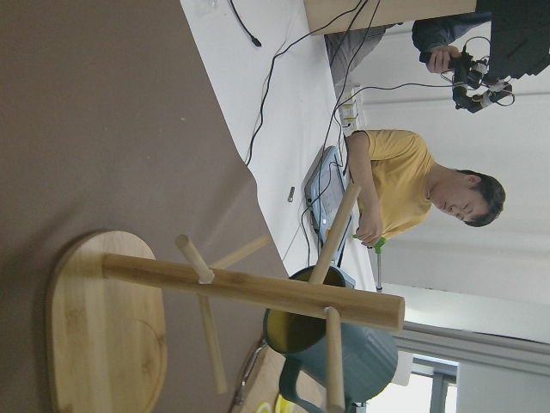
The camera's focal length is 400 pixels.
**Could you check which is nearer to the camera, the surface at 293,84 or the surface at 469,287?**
It's the surface at 293,84.

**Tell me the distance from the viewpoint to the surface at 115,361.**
Somewhere near 411 millimetres.

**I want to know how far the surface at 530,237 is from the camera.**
Depth: 2535 millimetres.

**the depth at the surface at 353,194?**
About 299 millimetres from the camera.

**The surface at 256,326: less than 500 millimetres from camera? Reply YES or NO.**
NO

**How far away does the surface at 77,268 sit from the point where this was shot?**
367 millimetres from the camera.

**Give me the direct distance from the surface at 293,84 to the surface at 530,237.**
Around 2255 millimetres, point to point.

